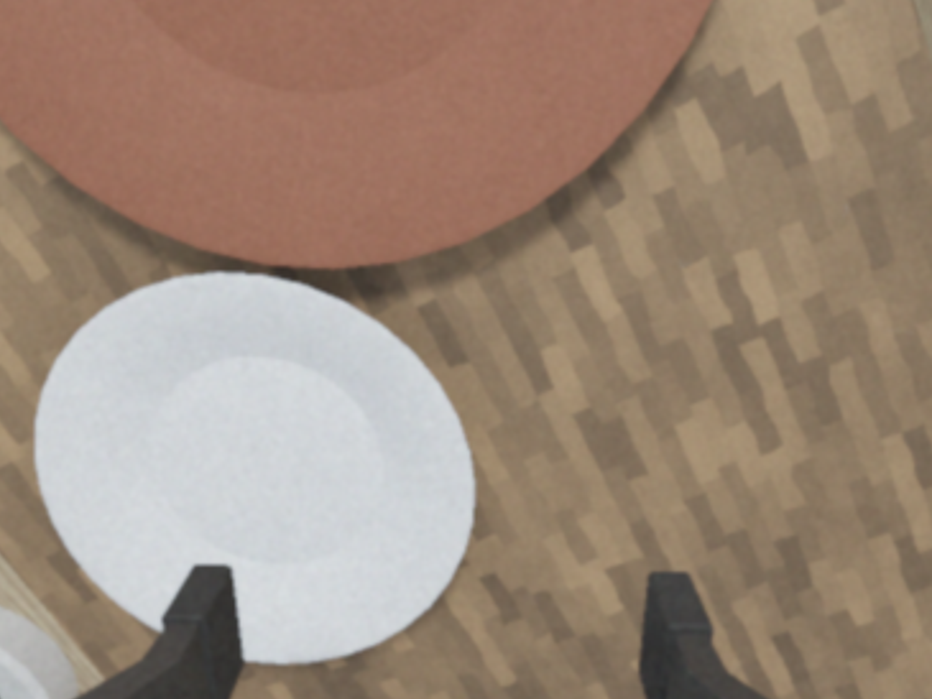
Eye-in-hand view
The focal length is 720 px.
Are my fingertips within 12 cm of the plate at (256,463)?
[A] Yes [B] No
[B] No
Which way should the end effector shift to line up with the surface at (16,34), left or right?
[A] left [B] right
[A] left
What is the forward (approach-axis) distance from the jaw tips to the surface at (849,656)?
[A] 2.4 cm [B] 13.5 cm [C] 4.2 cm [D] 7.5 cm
[B] 13.5 cm
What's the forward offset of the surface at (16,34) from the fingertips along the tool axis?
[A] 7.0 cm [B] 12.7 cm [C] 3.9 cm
[B] 12.7 cm
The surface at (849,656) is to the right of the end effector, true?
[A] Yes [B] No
[A] Yes
